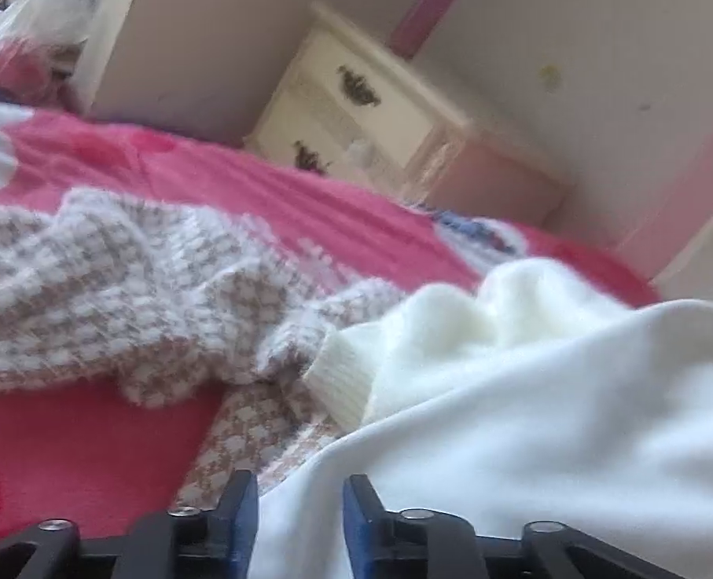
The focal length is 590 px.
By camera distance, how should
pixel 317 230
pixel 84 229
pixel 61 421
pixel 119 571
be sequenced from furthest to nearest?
1. pixel 317 230
2. pixel 84 229
3. pixel 61 421
4. pixel 119 571

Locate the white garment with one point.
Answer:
(573, 428)

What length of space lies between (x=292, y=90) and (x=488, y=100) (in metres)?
0.454

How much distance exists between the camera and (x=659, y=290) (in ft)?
3.046

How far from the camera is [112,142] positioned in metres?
0.403

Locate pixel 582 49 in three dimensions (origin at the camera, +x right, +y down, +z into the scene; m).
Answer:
(0.501, -0.531, 1.154)

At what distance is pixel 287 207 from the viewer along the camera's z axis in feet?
1.491

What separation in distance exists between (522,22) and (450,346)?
122.5cm

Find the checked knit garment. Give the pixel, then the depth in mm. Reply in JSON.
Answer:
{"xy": [9, 295], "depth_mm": 224}

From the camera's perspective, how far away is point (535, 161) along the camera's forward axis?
3.363 ft

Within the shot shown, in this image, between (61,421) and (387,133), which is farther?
(387,133)

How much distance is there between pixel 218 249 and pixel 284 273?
38 millimetres

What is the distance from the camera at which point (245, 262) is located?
30.3 cm

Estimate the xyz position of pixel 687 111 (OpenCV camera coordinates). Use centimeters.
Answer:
(64.6, -35.8, 98.2)

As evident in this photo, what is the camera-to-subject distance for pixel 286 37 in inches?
50.47

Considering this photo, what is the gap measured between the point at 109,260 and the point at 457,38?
4.339 ft

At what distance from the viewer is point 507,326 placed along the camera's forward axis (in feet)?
1.000

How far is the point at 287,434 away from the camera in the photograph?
0.829 feet

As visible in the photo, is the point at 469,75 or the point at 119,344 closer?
the point at 119,344
